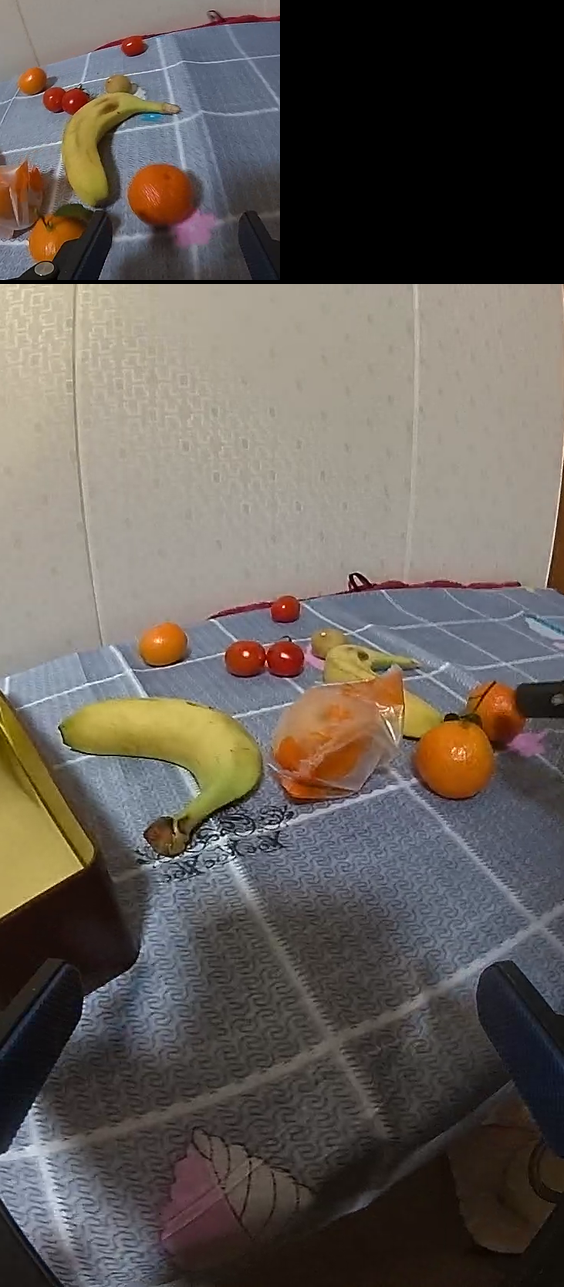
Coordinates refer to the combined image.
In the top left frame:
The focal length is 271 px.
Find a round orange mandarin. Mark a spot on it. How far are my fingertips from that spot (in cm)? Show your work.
Where the fingertips would meet: at (176, 217), depth ~ 12.9 cm
Round orange mandarin: at (161, 194), depth ~ 15.3 cm
Forward = object depth - fingertip depth = 15.3 - 12.9 = 2.4 cm
Right of the fingertips ~ -0.8 cm
Down from the fingertips ~ -0.7 cm
Distance = sqrt(forward**2 + right**2 + down**2) = sqrt(2.4**2 + (-0.8)**2 + (-0.7)**2) = 2.6 cm
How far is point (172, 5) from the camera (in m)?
0.390
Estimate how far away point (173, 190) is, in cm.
15.5
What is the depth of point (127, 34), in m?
0.412
